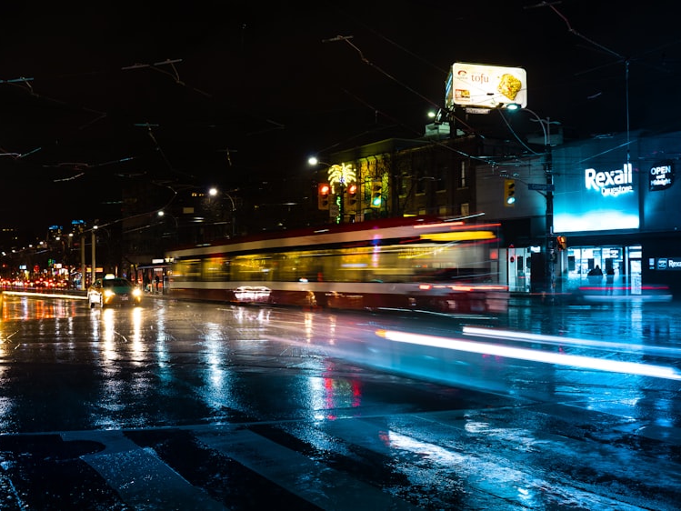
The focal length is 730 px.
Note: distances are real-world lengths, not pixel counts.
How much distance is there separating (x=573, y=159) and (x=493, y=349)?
28708mm

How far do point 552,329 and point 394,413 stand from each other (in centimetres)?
1378

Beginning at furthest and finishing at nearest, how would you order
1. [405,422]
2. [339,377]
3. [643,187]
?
[643,187], [339,377], [405,422]

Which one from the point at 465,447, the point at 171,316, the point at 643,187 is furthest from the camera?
the point at 643,187

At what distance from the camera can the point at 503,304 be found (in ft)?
72.8

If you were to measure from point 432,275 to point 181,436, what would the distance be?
1624cm

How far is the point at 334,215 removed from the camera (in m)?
55.7

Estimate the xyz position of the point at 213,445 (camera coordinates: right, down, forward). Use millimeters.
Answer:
(-1281, 1921, 7379)

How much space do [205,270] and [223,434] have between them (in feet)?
113

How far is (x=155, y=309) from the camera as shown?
3605 centimetres

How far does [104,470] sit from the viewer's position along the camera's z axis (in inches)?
254

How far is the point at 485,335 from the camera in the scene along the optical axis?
1907 cm

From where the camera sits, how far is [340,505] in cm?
530

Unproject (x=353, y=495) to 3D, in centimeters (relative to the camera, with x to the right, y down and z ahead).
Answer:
(10, 184, 556)

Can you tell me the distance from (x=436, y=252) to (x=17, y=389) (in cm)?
1438

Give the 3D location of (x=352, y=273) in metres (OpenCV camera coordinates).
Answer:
(0.46, 0.68, 27.68)

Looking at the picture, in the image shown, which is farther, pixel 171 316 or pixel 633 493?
pixel 171 316

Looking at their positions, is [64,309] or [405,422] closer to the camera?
[405,422]

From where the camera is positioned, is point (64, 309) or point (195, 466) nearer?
point (195, 466)

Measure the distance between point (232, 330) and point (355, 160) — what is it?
123 feet

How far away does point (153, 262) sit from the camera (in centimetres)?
7186

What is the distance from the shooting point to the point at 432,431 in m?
7.94

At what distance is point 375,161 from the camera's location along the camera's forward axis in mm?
55437
